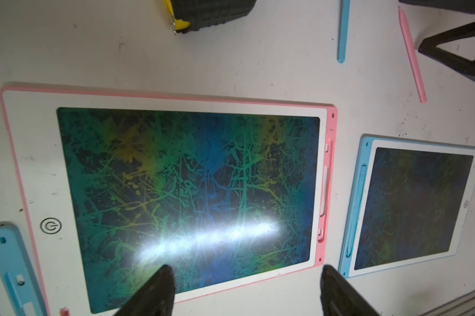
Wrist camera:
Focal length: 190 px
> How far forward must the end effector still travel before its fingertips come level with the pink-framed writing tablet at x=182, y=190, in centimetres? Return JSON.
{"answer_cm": 8.8}
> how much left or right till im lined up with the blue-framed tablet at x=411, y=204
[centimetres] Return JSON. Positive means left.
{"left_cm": -25.5}
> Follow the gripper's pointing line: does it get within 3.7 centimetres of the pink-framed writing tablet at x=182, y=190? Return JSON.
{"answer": false}
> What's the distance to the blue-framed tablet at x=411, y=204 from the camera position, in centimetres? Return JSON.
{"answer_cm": 29.4}
